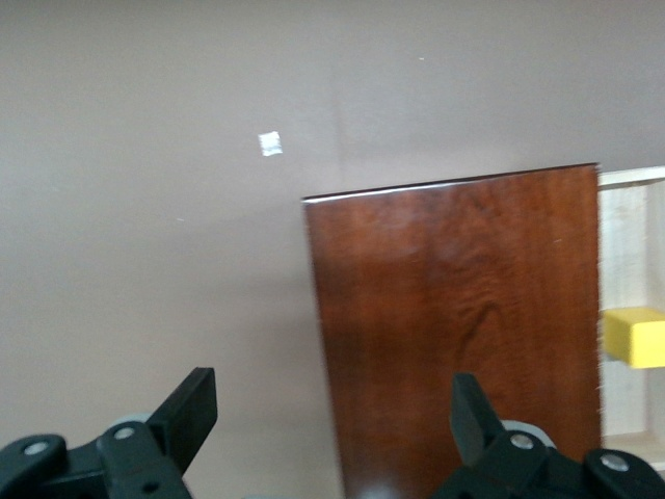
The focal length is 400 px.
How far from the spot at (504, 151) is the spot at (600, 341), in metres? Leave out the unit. 0.28
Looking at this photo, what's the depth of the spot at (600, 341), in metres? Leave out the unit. 0.36
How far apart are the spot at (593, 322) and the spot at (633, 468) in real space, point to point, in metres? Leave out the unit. 0.32
